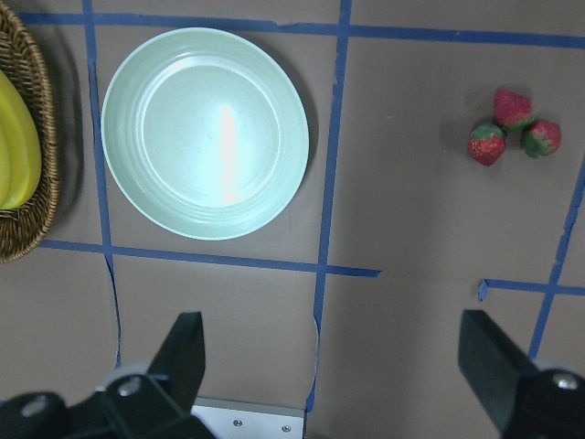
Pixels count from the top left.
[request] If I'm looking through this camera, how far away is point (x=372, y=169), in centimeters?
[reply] 42.0
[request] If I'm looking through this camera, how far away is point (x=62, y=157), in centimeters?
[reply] 44.5
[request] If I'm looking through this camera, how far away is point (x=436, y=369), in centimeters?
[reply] 48.8
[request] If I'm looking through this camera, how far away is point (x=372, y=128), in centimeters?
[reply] 40.8
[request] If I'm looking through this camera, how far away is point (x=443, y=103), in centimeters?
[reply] 39.6
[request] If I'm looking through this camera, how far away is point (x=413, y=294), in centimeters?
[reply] 46.0
